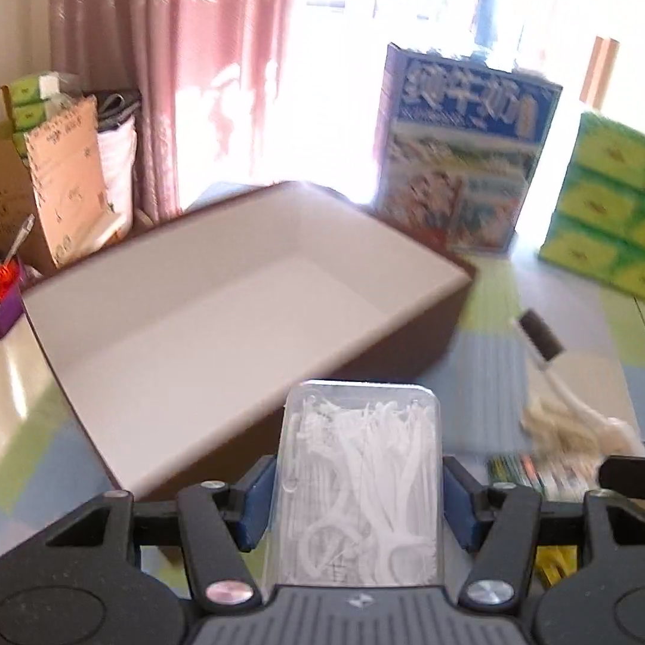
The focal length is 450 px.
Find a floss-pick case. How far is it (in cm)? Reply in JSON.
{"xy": [361, 478], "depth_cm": 12.3}
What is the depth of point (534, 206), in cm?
63.7
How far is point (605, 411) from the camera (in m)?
0.445
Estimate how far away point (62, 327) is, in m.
0.351
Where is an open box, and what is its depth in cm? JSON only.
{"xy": [250, 287], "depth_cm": 50.5}
